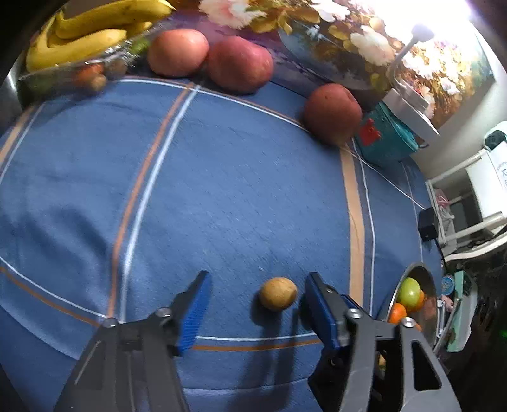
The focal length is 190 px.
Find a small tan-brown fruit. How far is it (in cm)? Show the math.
Location: (278, 297)
Edges: (264, 307), (291, 280)
Apparent size = sqrt((291 - 264)^2 + (307 - 280)^2) = 38 px
Real size: about 2.6 cm
Depth = focal length * real size / apparent size = 190 * 2.6 / 38 = 13.0 cm
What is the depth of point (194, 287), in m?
0.10
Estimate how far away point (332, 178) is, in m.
0.20
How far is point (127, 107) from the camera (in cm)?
13.2
